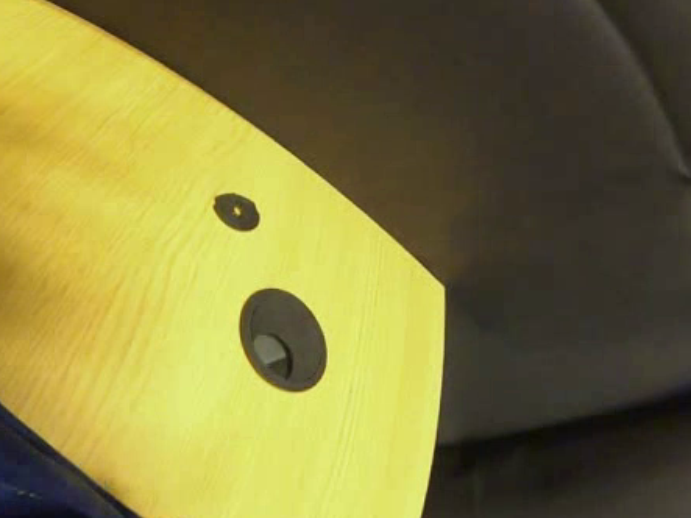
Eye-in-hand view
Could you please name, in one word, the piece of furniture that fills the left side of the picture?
Table
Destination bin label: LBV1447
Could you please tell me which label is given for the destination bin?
The destination bin's label is LBV1447.
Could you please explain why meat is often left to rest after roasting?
Resting lets the juices settle back through the meat, so less is lost when it is carved.
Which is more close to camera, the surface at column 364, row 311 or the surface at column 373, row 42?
the surface at column 373, row 42
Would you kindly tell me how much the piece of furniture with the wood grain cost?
I'm sorry, but the photo can't show what it cost.
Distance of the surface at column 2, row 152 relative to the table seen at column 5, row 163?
6 millimetres
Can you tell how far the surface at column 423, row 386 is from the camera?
295 millimetres
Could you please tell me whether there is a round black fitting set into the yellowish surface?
Yes, there is.
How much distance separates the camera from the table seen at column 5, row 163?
146 millimetres
